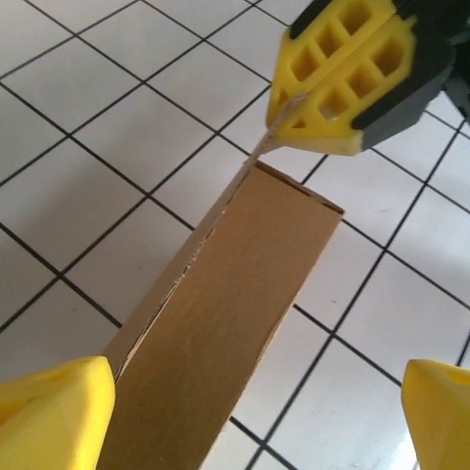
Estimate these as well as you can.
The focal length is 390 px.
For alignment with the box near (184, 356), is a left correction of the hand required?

Yes

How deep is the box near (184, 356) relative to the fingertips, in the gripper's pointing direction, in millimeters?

About 42 mm along the axis.

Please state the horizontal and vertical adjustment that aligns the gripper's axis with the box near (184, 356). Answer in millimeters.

Move the gripper 27 mm left and 34 mm down.

